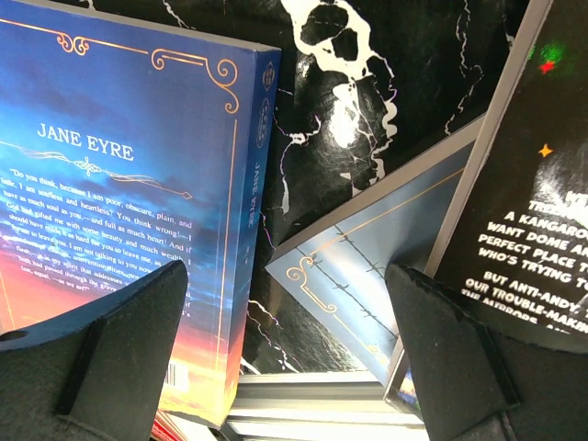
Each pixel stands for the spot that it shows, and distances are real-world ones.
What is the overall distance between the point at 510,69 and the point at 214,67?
0.284 feet

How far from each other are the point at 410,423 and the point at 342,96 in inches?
8.51

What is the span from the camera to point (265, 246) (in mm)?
190

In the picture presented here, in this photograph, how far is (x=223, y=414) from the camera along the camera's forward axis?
212 mm

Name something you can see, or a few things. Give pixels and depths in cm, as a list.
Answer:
- pale blue cover (377, 277): 15.2 cm
- black book (524, 184): 9.5 cm
- Jane Eyre book (120, 184): 15.0 cm

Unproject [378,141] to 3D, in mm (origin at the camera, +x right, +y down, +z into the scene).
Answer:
(33, -32, 140)

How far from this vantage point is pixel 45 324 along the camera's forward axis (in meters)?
0.08

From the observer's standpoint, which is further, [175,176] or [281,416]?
[281,416]

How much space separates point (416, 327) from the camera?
0.392 feet

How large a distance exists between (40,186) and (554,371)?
195mm

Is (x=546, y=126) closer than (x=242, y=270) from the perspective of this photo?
Yes

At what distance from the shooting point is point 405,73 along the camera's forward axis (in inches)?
4.88

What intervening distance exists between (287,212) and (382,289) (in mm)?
57

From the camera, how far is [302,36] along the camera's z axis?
0.13m

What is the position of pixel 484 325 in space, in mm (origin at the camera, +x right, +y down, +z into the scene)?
(44, 24, 82)

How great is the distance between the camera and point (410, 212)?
0.429ft

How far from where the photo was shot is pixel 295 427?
0.29 metres

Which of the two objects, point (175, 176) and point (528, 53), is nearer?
point (528, 53)
